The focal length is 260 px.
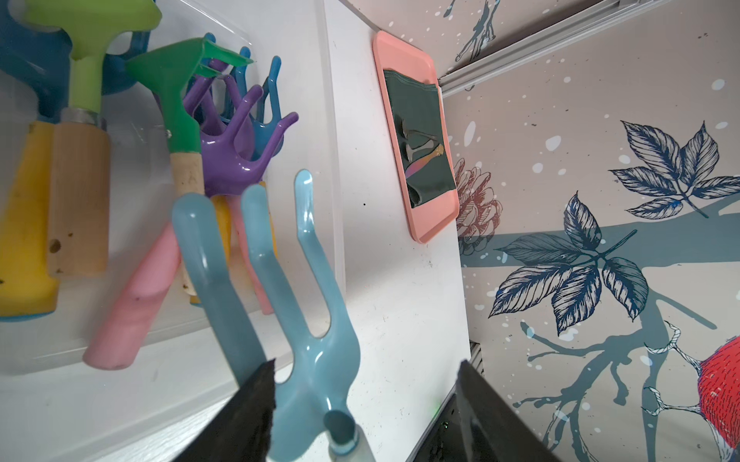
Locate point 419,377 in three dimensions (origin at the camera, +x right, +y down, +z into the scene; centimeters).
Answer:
(10.1, 26.8, 48.8)

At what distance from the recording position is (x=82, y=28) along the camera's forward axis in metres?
0.157

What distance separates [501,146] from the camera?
0.701 meters

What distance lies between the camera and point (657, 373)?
55.5 cm

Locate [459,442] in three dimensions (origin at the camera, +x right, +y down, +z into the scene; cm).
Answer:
(18.5, 39.8, 50.8)

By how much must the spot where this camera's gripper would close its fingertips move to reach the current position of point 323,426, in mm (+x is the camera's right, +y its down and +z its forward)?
(-19, 35, 23)

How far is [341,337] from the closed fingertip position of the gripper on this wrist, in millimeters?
37

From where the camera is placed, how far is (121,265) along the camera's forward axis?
0.183 meters

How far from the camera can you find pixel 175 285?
20.7 cm

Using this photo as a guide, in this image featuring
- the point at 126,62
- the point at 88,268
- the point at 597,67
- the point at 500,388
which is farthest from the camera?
the point at 500,388

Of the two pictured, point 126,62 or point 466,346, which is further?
point 466,346

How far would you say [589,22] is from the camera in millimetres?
560

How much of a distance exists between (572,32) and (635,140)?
26.4cm

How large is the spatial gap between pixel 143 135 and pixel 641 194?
828 mm

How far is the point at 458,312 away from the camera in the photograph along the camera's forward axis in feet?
2.210

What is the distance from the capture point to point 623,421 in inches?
23.50

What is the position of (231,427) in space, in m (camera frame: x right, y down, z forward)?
(-0.034, 0.048, 0.066)

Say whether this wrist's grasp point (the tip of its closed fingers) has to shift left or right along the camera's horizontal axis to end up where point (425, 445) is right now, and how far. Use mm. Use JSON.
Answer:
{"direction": "right", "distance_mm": 110}

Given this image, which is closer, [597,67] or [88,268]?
[88,268]

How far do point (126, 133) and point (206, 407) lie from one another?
0.213 m

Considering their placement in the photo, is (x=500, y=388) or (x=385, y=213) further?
(x=500, y=388)

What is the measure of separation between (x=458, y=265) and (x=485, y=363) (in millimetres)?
321

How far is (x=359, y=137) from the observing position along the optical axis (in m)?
0.410

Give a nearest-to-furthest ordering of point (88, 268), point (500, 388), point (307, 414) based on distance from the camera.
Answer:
point (307, 414) < point (88, 268) < point (500, 388)

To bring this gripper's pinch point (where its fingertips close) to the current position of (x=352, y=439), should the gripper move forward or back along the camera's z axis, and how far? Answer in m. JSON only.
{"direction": "forward", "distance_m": 0.020}

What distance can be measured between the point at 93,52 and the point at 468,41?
733mm

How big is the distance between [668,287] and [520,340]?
322mm
